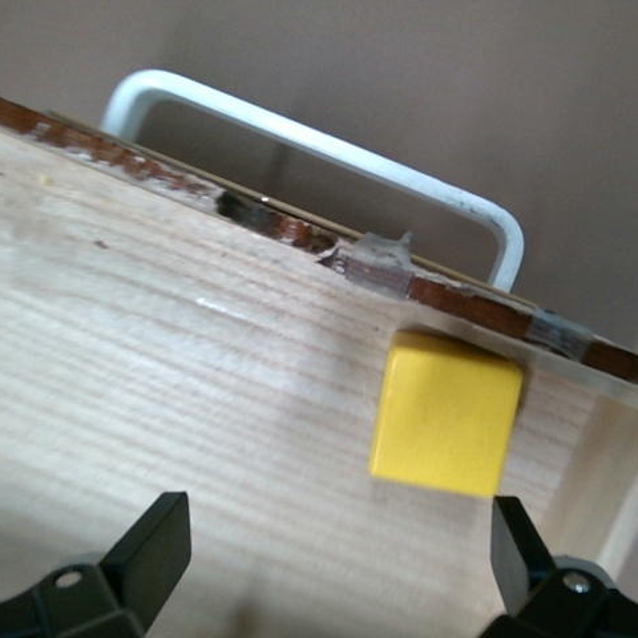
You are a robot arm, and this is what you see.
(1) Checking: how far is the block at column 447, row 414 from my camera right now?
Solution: About 7.6 in.
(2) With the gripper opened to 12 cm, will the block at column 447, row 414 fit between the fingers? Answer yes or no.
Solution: yes
